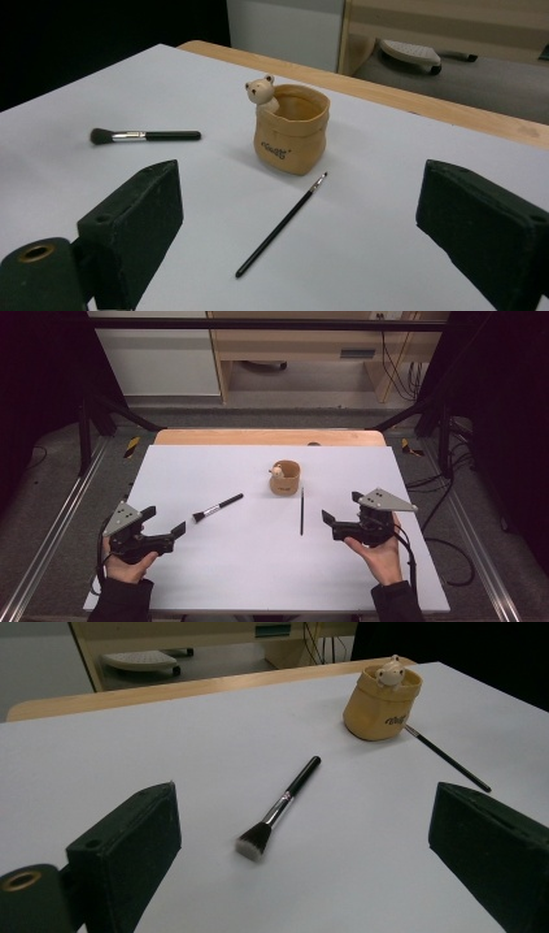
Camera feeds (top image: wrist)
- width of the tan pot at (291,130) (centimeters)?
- Something like 7.5 centimeters.
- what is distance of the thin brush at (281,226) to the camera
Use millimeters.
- About 270 millimeters.
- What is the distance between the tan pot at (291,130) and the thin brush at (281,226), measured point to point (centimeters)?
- Close to 9.3 centimeters.
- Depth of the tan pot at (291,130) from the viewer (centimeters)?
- I'd estimate 27.7 centimeters.
